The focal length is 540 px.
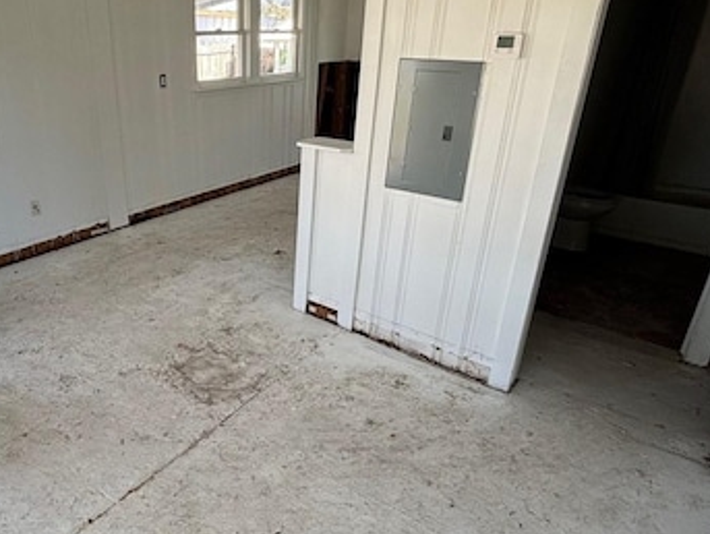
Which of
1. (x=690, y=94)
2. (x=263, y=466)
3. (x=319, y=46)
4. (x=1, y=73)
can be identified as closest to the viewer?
(x=263, y=466)

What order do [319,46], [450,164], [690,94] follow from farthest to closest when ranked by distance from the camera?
1. [319,46]
2. [690,94]
3. [450,164]

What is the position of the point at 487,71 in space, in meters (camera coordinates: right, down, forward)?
(0.52, -0.83, 2.43)

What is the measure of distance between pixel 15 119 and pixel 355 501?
3253 mm

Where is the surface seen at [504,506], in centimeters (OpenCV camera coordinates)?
(51, 88, 218)

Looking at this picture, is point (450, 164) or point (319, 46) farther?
point (319, 46)

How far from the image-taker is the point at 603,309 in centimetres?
381

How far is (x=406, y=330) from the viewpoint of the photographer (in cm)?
303

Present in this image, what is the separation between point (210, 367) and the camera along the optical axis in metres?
2.71

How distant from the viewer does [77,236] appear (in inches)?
157

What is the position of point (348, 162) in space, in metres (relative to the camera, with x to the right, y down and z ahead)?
(-0.06, -0.56, 2.88)

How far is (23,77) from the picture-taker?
3.28 meters

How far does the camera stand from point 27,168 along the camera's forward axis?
3478 mm

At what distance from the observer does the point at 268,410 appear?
247 centimetres

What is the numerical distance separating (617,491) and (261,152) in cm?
452

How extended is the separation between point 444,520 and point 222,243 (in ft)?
9.21

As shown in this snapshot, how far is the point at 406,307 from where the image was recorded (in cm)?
299

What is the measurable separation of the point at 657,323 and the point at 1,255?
4.33 m

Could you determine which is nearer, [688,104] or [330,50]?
[688,104]

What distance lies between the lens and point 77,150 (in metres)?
3.80

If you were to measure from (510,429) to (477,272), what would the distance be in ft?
2.33

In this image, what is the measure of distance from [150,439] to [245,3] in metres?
4.26

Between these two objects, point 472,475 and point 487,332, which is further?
point 487,332
